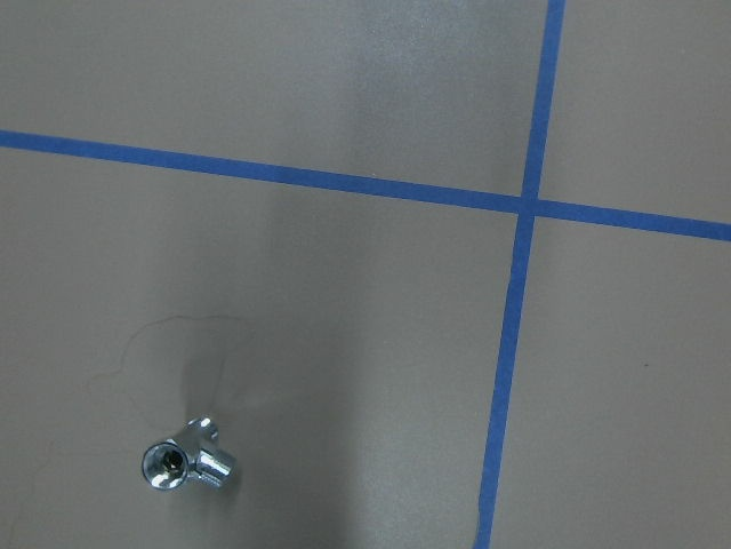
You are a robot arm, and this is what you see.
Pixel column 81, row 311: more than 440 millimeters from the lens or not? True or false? false
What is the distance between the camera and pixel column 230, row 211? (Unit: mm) 325 millimeters
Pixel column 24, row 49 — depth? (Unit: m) 0.328 meters
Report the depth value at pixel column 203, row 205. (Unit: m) 0.326 meters
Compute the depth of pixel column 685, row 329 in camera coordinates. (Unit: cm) 31.9 centimeters
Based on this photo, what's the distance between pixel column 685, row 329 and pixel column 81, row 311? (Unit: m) 0.371 meters
